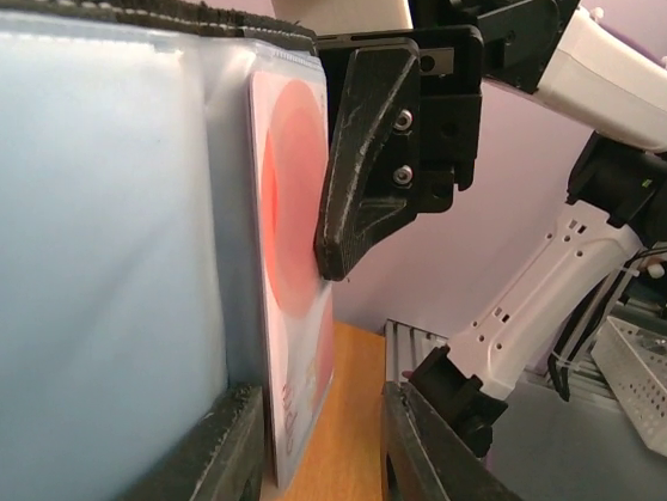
Work out how far pixel [350, 444] is from the camera's viewpoint. (in metres)
Answer:
~0.536 m.
Say the depth of pixel [649, 136]. (in metres)
Answer:
~0.352 m.
distance from pixel [57, 191] to pixel [463, 20]? (in metres)
Answer:
~0.230 m.
Could you estimate how far pixel [516, 415] is from the camera? (in metres)
Answer:
~0.676 m.
What's the camera depth reading for pixel [244, 337]? (in metres)
Answer:
~0.096 m.
Report the point-to-point distance between pixel [516, 415] and pixel [350, 444]. (in metres)
Answer:
~0.280 m.
Between pixel [224, 273] and pixel [57, 191], which is nearer the lens?
Answer:
Pixel [57, 191].
How far is pixel [244, 337] to pixel [224, 273]? (in metres)
Answer:
~0.015 m.
